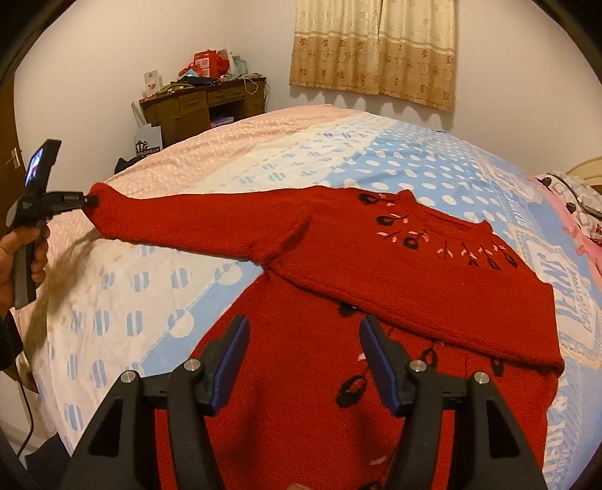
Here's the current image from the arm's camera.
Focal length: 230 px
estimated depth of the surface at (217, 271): 233 millimeters
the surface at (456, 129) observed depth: 1406 millimeters
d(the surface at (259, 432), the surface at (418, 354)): 137 millimeters
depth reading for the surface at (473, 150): 780 millimeters
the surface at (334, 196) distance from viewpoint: 332 millimeters
